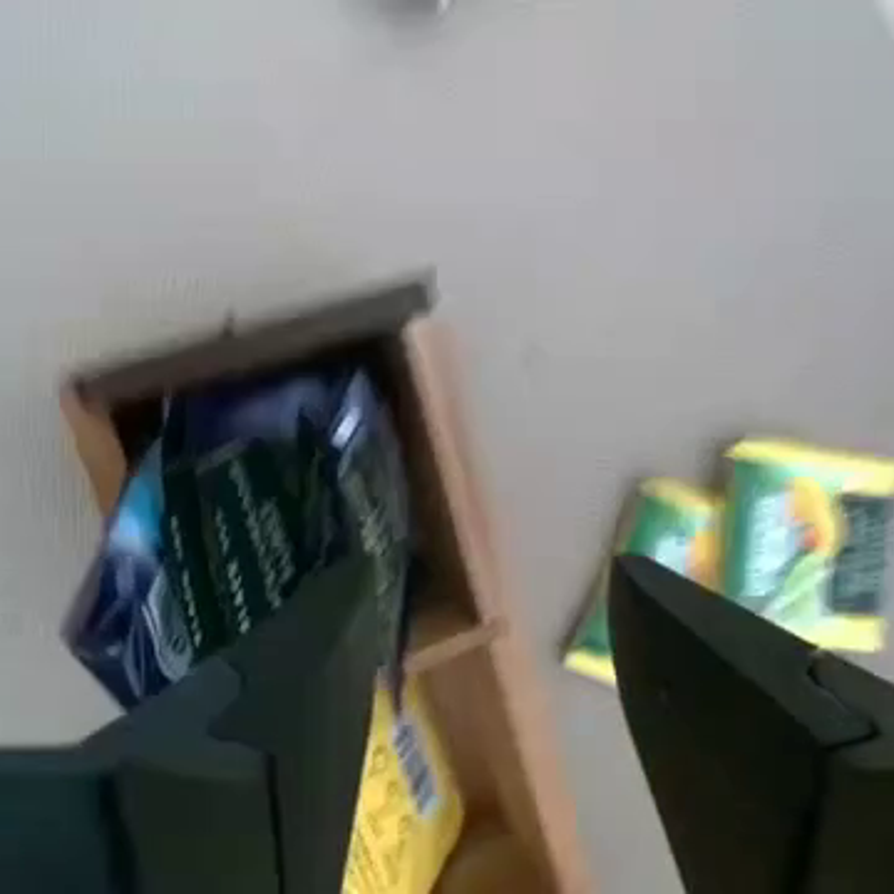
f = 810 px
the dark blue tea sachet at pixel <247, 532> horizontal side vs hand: left
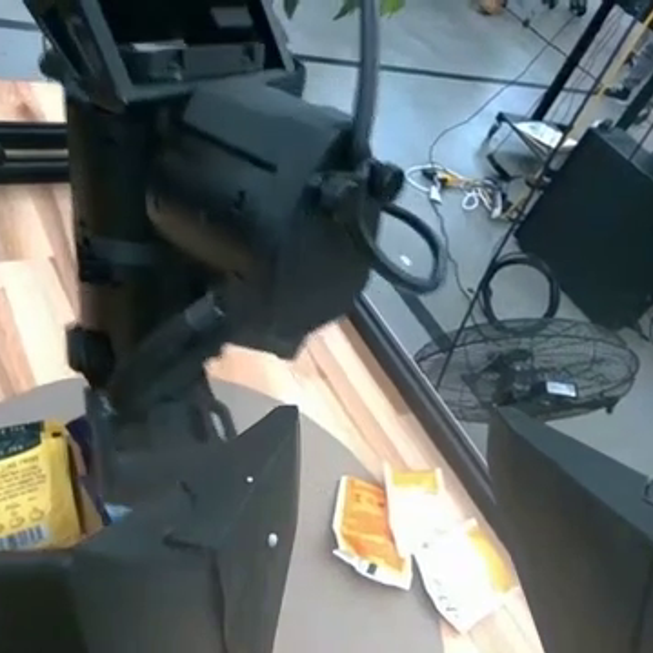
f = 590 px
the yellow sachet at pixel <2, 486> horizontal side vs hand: left
